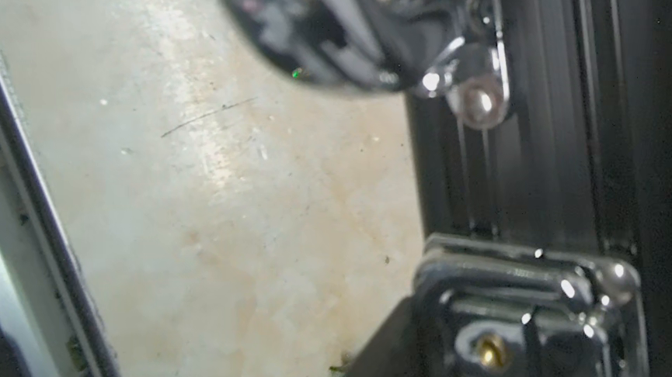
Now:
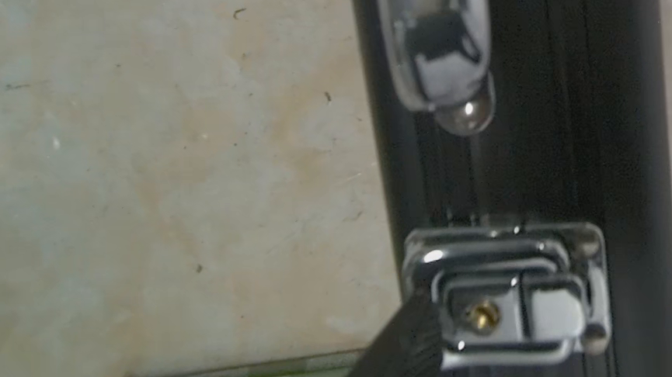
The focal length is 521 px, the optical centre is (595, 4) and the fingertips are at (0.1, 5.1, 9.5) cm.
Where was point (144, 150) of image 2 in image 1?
[330, 154]
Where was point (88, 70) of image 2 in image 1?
[278, 88]
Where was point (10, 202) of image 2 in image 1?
[238, 204]
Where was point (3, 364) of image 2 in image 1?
[251, 341]
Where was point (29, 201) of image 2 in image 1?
[251, 202]
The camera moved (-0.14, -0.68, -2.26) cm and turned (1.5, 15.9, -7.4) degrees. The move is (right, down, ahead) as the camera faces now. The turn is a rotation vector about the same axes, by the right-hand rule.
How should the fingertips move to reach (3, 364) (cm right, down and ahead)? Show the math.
In image 1: (251, 341)
Lens distortion: small, but non-square pixels can throw off triangulation
Depth ~ 20.1 cm
Right of the camera ~ -23.0 cm
Down from the camera ~ 12.9 cm
From the fingertips = (right, down, depth) - fingertips = (-23.0, 12.9, 20.1) - (0.1, 5.1, 9.5) = (-23.1, 7.8, 10.6) cm
Between the fingers? no
